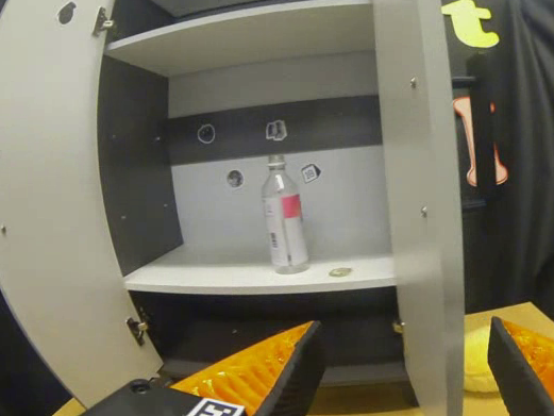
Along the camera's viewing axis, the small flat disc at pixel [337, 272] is 19.1 in out.
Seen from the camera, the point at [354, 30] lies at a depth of 17.5 in.
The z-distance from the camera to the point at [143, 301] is 21.4 in.
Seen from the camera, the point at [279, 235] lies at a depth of 19.0 in.
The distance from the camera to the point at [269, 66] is 23.8 in.
